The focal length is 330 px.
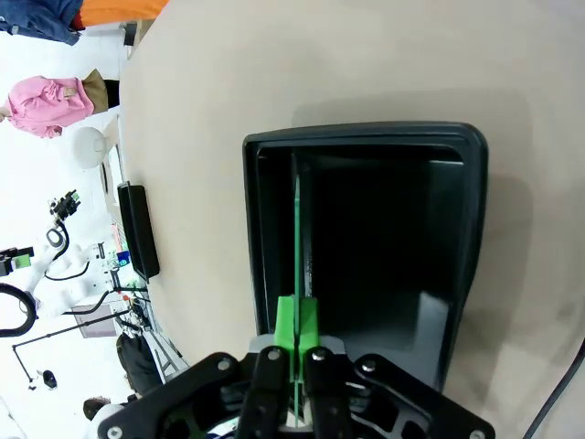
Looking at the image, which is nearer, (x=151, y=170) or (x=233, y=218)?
(x=233, y=218)

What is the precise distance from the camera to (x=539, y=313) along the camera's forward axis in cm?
10.2

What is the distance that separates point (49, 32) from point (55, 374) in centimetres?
285.7

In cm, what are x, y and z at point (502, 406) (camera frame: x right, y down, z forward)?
(10.2, 8.6, 11.8)

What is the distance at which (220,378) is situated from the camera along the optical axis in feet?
0.304

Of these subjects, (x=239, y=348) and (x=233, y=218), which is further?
(x=239, y=348)

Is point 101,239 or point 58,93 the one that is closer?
point 58,93

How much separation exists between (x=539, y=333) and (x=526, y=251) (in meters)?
0.036

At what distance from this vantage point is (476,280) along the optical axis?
124 millimetres

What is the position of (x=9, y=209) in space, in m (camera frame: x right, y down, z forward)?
(-2.485, -0.172, 2.112)

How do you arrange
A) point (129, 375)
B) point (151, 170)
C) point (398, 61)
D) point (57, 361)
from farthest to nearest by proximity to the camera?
point (57, 361) > point (129, 375) > point (151, 170) > point (398, 61)

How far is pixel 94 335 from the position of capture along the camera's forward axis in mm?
2485

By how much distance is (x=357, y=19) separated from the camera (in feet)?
0.457

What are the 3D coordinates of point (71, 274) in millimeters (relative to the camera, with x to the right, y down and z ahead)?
(-1655, 343, 2066)

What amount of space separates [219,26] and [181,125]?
133 millimetres

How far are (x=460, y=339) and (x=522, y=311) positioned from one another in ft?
0.118

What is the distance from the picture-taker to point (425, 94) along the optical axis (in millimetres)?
125

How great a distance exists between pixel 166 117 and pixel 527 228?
1.303 feet

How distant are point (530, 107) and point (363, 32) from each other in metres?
0.089

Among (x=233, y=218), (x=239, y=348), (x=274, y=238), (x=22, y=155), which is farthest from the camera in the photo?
(x=22, y=155)

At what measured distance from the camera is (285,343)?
0.116 m

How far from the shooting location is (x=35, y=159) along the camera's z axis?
2.237 m

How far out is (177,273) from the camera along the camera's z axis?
18.61 inches
